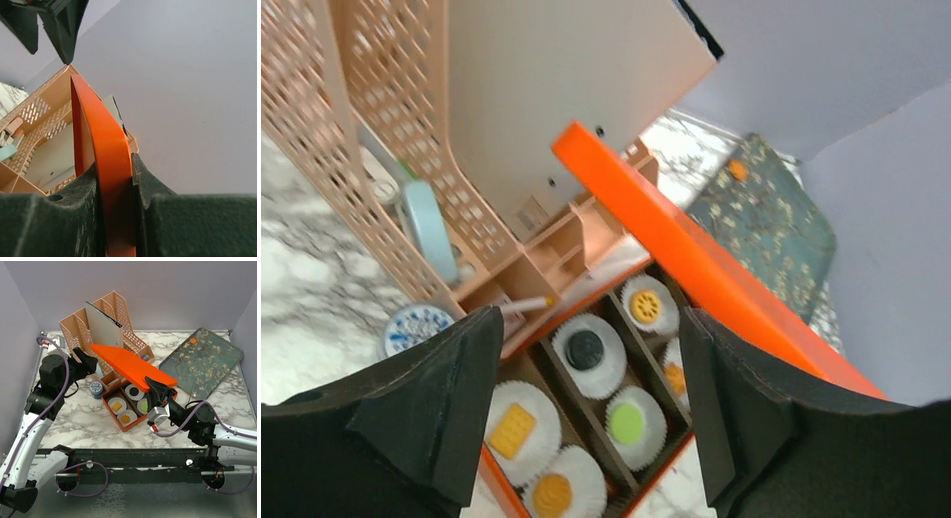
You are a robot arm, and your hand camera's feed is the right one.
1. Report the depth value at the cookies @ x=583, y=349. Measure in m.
~0.485 metres.
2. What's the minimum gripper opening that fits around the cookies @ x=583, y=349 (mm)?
~46 millimetres.
